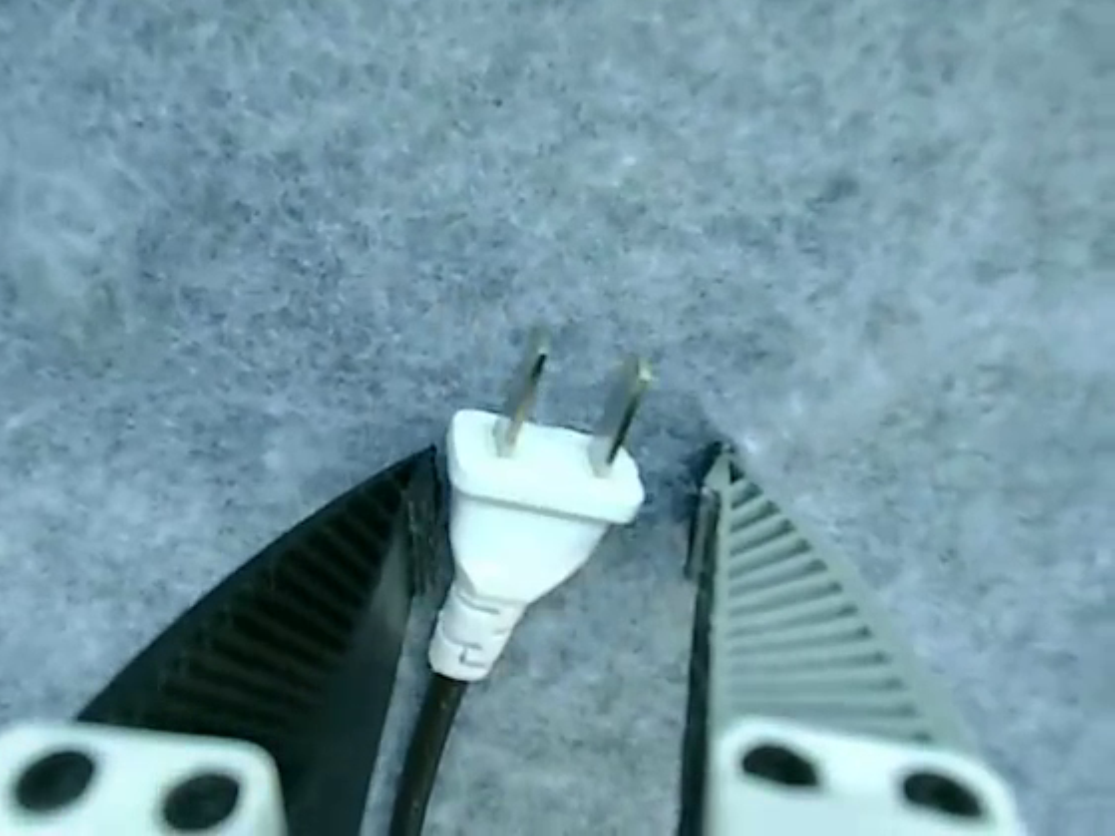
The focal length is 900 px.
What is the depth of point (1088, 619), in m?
0.126
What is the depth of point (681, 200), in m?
0.106
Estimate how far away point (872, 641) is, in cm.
8.9
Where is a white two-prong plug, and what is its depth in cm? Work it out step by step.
Location: (541, 491)
Endpoints: (452, 503), (630, 518)
Apparent size = sqrt((630 - 452)^2 + (518 - 503)^2) = 179 px
Real size ≈ 2.2 cm
Depth = focal length * real size / apparent size = 900 * 2.2 / 179 = 11.1 cm
